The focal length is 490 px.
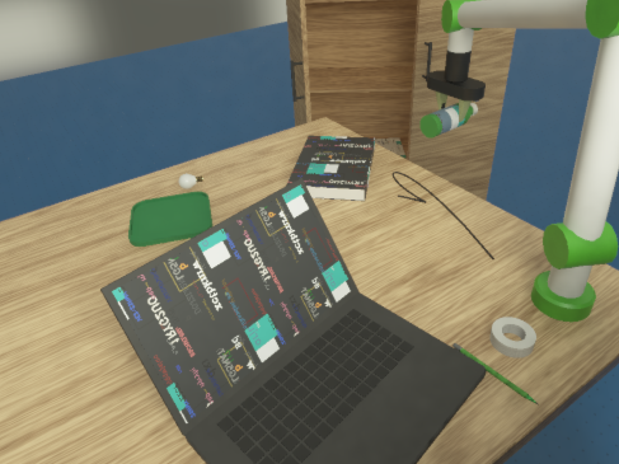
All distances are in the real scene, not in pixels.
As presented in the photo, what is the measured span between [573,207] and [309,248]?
372 mm

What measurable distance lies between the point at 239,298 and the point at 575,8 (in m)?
0.571

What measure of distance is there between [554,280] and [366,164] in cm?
49.0

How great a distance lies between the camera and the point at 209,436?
605mm

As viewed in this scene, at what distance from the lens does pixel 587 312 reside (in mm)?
727

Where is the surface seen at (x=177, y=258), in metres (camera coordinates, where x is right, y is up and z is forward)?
(-0.172, -0.034, 0.631)

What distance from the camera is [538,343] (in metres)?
0.708

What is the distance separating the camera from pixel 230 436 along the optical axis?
23.72 inches

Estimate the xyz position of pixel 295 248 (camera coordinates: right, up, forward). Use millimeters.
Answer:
(-22, -25, 736)

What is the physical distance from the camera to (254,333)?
67.9cm

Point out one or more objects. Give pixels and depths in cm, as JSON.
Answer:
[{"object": "laptop", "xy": [287, 361], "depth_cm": 68.9}, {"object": "book", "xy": [336, 167], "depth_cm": 109.5}]

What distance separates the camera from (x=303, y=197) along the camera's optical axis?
0.757 m

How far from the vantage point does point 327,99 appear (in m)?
2.081

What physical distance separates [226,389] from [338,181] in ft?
1.758

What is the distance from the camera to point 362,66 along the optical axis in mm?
1980

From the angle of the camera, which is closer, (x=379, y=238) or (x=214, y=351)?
(x=214, y=351)

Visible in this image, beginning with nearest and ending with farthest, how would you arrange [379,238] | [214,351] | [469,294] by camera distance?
[214,351], [469,294], [379,238]

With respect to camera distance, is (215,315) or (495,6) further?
(495,6)
